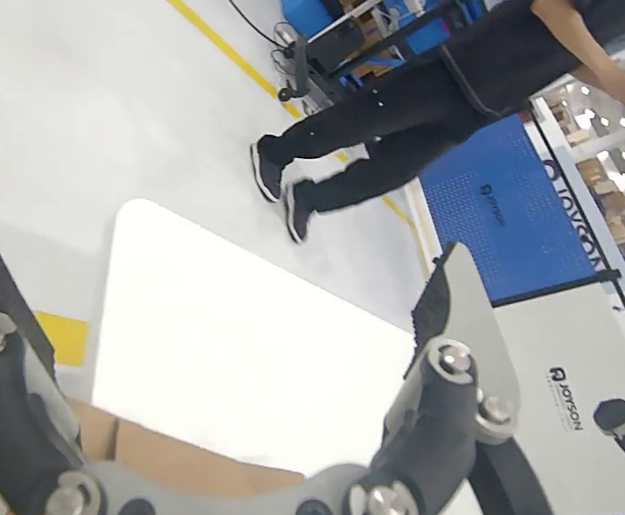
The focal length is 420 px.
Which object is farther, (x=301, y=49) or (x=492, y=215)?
(x=492, y=215)

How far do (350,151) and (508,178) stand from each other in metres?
1.518

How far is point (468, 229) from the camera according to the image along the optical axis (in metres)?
3.805

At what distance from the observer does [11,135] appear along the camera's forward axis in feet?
2.714

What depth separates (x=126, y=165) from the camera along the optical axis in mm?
1117

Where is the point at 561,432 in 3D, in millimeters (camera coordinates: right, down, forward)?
(1617, 1138, 3068)

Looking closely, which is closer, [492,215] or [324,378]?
[324,378]

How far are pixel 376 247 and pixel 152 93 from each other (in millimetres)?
1847

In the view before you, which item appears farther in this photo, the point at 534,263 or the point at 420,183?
the point at 420,183

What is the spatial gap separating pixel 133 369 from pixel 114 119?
1.096 m

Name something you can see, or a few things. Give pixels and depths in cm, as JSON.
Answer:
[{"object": "carton", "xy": [184, 451], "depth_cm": 26.8}]

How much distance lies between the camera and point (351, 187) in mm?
1791

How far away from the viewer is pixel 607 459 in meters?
2.896

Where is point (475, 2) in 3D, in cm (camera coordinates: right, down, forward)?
(91.1, -142.0, 237.9)

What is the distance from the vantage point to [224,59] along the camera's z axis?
6.034ft

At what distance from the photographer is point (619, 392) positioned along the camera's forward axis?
2.954 meters

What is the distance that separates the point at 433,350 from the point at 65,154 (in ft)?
3.613

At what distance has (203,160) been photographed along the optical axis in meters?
1.462
